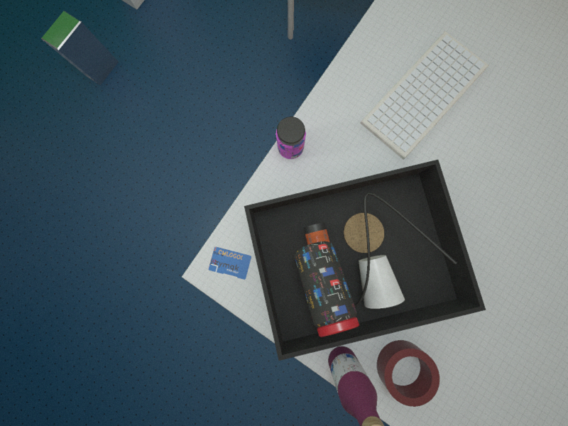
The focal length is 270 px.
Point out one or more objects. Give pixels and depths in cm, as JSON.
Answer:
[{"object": "card", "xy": [229, 263], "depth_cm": 60.7}, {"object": "jar", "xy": [326, 289], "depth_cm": 46.0}, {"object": "bottle", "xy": [353, 387], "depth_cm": 43.1}, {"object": "coaster", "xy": [358, 233], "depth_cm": 60.3}]

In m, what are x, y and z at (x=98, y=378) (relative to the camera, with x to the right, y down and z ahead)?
(-0.866, 0.770, 1.281)

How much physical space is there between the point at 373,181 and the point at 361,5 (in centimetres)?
139.6

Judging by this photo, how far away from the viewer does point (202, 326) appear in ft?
4.260

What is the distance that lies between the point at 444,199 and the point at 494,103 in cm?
29.9

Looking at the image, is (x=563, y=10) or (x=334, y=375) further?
(x=563, y=10)

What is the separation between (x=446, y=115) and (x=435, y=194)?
20.9 cm

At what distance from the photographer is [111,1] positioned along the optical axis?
4.934 ft

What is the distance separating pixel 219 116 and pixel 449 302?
1.277 meters

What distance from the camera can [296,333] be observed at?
58.6cm

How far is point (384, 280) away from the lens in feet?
1.721

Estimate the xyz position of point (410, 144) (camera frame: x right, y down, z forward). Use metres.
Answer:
(0.283, -0.153, 0.614)

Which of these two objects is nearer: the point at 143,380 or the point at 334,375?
the point at 334,375

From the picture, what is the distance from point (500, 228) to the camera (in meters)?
0.606

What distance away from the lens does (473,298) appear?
1.743ft

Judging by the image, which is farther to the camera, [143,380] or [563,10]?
[143,380]

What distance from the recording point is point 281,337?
1.884ft

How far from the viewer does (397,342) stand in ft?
1.875
